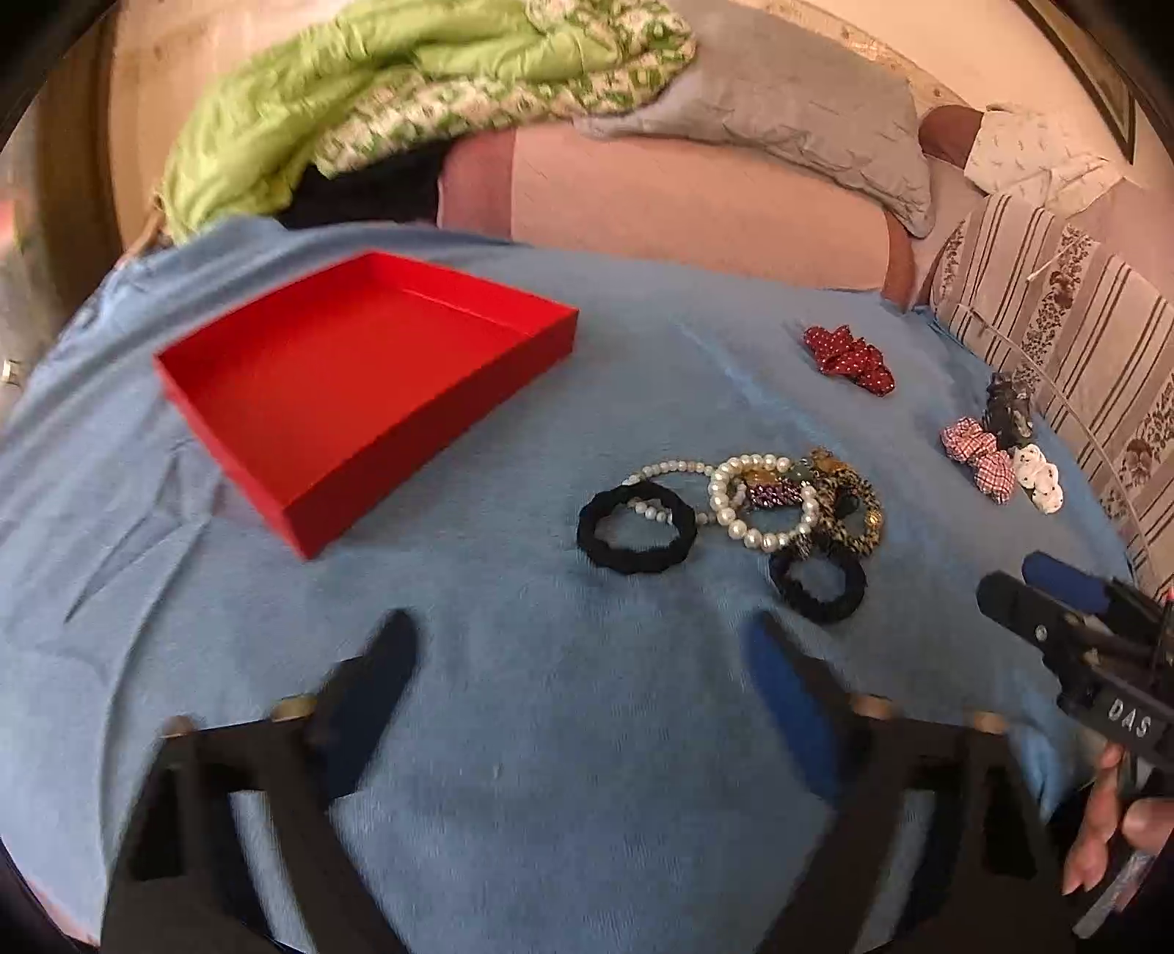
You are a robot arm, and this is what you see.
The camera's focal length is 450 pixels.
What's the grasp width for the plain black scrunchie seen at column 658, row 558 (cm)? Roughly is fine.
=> About 6 centimeters.
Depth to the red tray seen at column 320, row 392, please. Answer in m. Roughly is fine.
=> Somewhere near 0.25 meters.
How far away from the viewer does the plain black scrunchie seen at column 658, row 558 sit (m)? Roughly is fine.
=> Depth: 0.19 meters.
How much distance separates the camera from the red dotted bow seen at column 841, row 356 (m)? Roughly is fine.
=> I'd say 0.35 meters.
